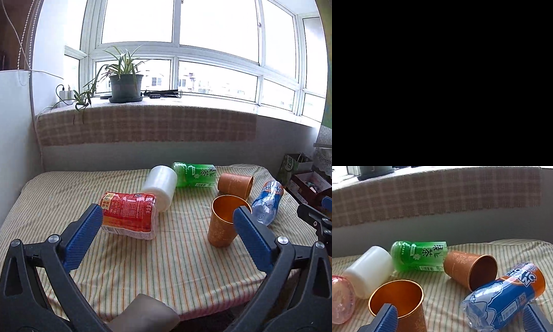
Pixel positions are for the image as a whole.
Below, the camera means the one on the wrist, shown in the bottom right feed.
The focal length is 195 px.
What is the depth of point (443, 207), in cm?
55.8
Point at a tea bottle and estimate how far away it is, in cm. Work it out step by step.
Location: (420, 256)
Endpoints: (419, 241), (419, 270)
Size in pixels = 270 - 241 = 29 px
Actual size ≈ 5.8 cm
Depth = focal length · actual size / size in pixels = 195 · 5.8 / 29 = 39.0 cm
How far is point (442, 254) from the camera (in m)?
0.385
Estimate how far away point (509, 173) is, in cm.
51.2
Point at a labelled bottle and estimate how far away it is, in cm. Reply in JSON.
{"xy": [503, 298], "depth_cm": 24.2}
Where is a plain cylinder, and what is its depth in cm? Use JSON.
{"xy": [369, 271], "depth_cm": 33.3}
